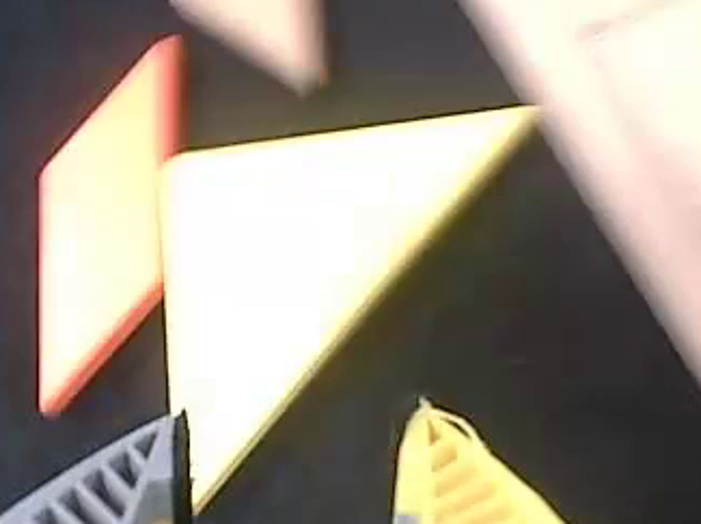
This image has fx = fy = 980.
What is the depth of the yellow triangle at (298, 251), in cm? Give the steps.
Real span: about 4.8 cm
Opposite edges: (185, 153), (366, 310)
Apparent span = sqrt((366 - 185)^2 + (310 - 153)^2) = 240 px
Distance = focal length * real span / apparent span = 980 * 4.8 / 240 = 19.6 cm
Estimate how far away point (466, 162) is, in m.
0.177
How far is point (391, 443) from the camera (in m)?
0.178
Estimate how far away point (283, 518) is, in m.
0.181
